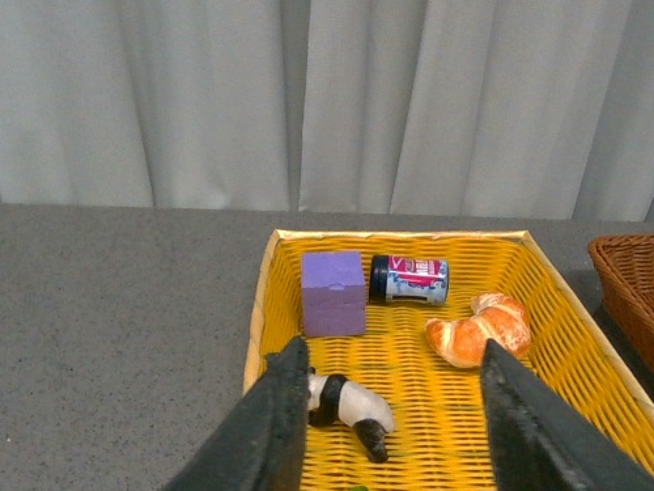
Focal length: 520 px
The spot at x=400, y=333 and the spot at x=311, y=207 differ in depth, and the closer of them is the spot at x=400, y=333.
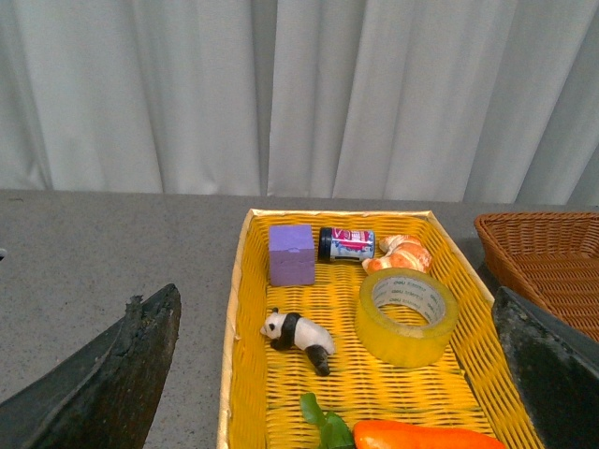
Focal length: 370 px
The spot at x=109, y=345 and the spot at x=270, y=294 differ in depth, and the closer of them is the spot at x=109, y=345.
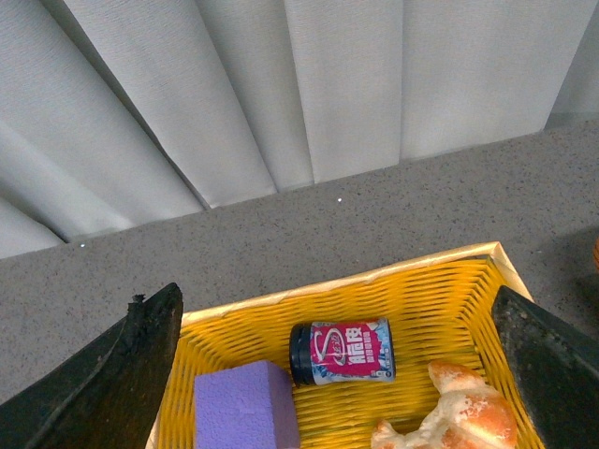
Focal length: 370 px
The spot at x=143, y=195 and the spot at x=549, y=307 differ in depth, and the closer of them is the spot at x=549, y=307.
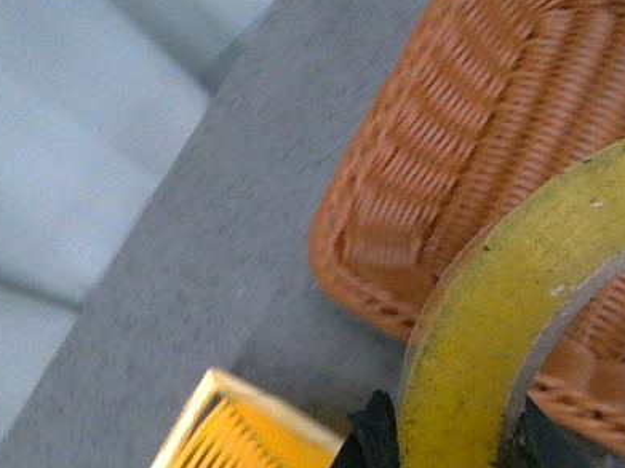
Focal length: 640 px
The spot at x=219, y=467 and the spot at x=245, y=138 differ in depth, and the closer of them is the spot at x=219, y=467.
